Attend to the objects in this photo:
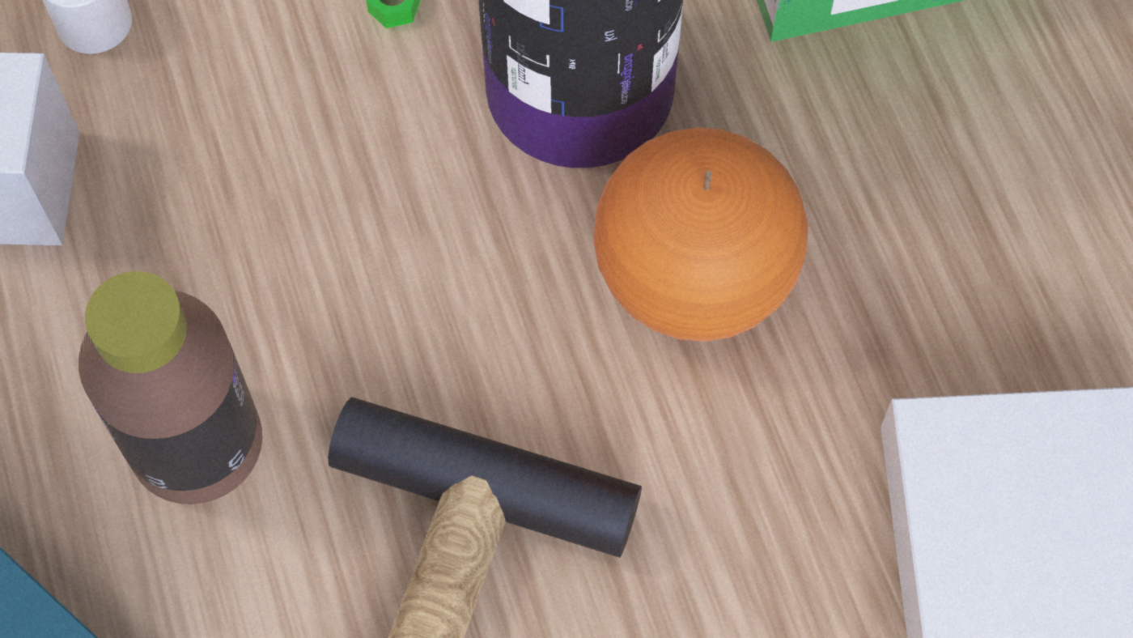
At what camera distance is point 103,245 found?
2.471ft

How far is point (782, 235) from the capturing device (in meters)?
0.687

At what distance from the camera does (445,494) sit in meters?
0.690

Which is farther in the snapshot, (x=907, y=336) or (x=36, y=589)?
(x=907, y=336)

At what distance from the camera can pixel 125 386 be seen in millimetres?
629

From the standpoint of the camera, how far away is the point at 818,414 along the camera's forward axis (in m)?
0.724

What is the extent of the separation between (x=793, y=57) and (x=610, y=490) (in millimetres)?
210

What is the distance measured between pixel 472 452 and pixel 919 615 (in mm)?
165

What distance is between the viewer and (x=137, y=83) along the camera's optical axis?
0.783m

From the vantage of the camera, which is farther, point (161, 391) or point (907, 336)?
point (907, 336)

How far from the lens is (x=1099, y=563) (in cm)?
66.9

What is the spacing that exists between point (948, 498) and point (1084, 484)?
48 millimetres

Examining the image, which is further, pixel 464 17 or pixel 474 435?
pixel 464 17

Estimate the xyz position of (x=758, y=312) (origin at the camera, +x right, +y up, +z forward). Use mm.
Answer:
(69, 2, 696)

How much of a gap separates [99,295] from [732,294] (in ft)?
0.712

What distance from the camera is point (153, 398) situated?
0.631 metres

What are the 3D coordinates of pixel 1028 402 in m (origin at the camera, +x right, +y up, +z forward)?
(0.165, -0.030, 0.694)

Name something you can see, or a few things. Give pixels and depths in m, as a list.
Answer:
- hammer [473,504]: 0.683 m
